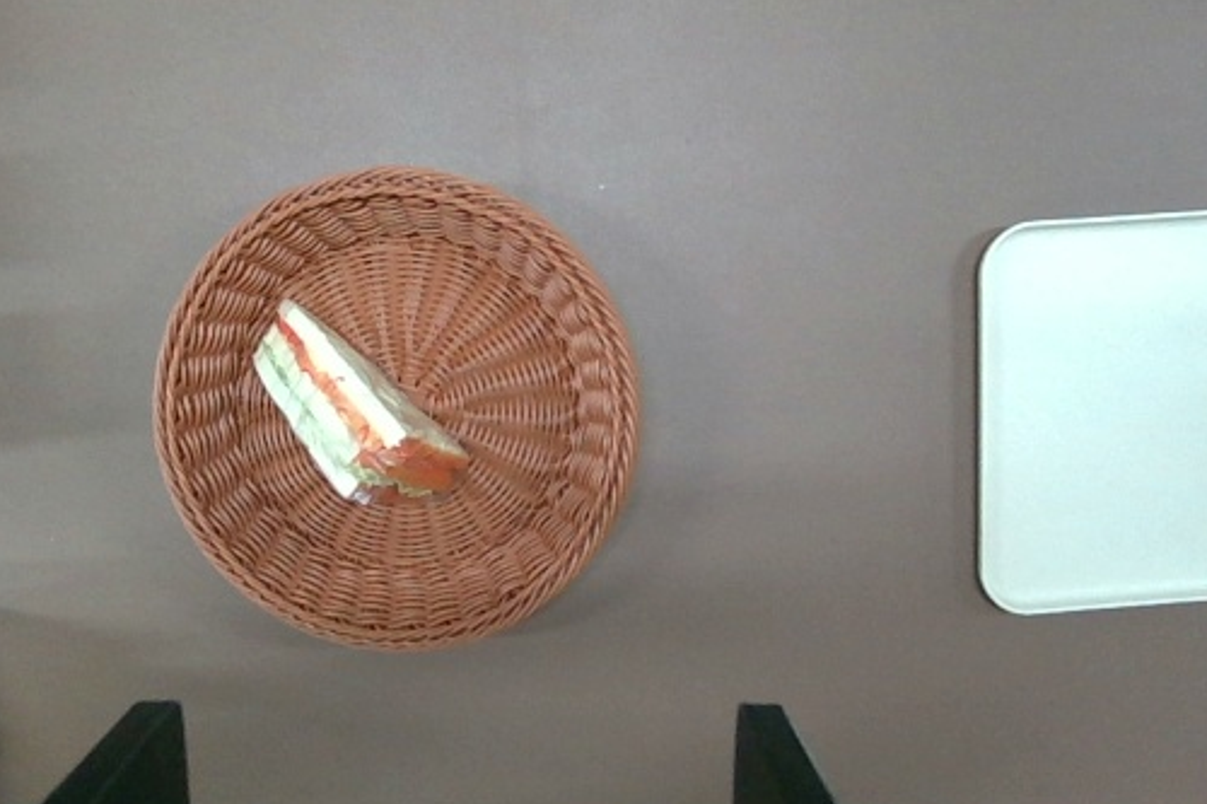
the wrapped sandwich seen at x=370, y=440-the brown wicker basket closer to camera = The wrapped sandwich.
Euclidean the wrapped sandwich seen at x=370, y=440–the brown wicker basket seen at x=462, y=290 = 6 inches.
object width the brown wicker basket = 11 inches.
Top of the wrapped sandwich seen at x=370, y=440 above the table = 5 inches.
